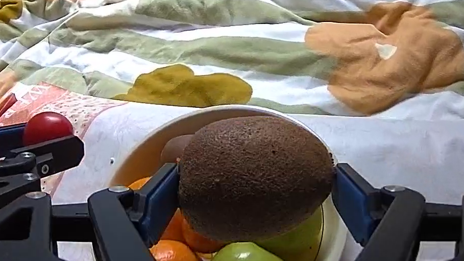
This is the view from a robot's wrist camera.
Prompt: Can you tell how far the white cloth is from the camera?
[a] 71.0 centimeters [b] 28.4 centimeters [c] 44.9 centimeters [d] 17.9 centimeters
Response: [b] 28.4 centimeters

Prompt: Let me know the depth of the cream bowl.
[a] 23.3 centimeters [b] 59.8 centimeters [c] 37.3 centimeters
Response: [a] 23.3 centimeters

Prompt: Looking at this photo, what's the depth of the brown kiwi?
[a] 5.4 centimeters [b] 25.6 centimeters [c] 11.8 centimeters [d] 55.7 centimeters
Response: [c] 11.8 centimeters

